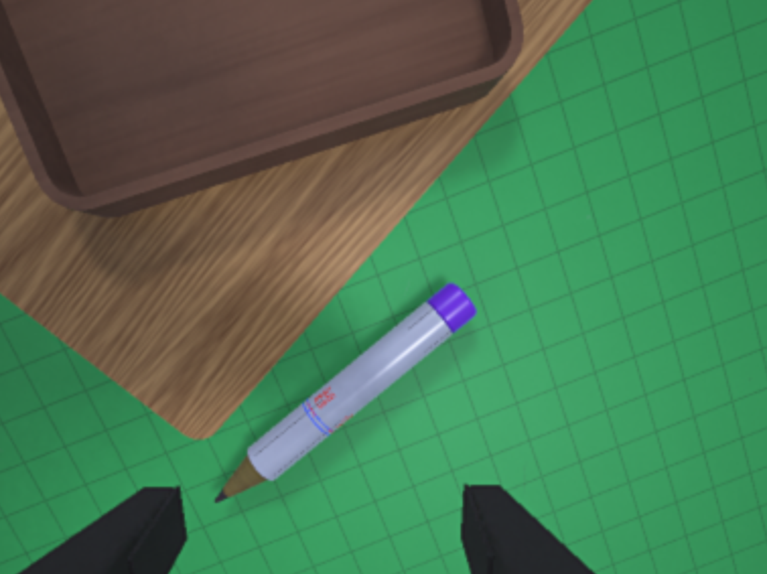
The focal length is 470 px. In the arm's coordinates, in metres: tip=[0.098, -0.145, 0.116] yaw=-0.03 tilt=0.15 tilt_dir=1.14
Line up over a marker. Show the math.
Marker: pixel (352, 388)
Where the gripper would land: (329, 414)
Offset right in the picture ≈ 0.009 m
Offset up in the picture ≈ 0.009 m
Picture right, in the arm's axes = (cos(yaw), sin(yaw)) = (cos(-0.03), sin(-0.03)) = (1.000, -0.030)
Picture up, in the arm's axes = (-sin(yaw), cos(yaw)) = (0.030, 1.000)
Move = offset right · picture right + offset up · picture up = 0.009 · (1.000, -0.030) + 0.009 · (0.030, 1.000) = (0.009, 0.009) m
Goal = tip + move = (0.098, -0.145) + (0.009, 0.009) = (0.107, -0.136) m
Distance to move = √(0.009² + 0.009²) = 0.013 m
Lined up already (within 0.02 m)? 0.013 < 0.02, so yes
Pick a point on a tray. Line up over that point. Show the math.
Tray: pixel (220, 13)
Where the gripper would land: (329, 414)
Offset right in the picture ≈ -0.035 m
Offset up in the picture ≈ 0.142 m
Picture right, in the arm's axes = (cos(yaw), sin(yaw)) = (cos(-0.03), sin(-0.03)) = (1.000, -0.030)
Picture up, in the arm's axes = (-sin(yaw), cos(yaw)) = (0.030, 1.000)
Move = offset right · picture right + offset up · picture up = -0.035 · (1.000, -0.030) + 0.142 · (0.030, 1.000) = (-0.031, 0.143) m
Goal = tip + move = (0.098, -0.145) + (-0.031, 0.143) = (0.067, -0.002) m
Distance to move = √((-0.031)² + 0.143²) = 0.146 m
Lined up already (within 0.02 m)? 0.146 ≥ 0.02, so no
